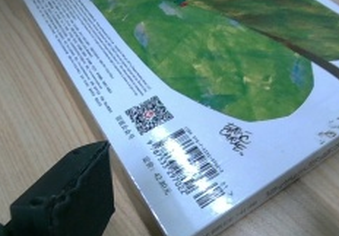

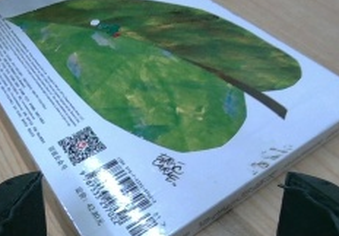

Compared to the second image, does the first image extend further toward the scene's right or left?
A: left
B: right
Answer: A
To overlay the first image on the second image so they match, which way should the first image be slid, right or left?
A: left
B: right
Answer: A
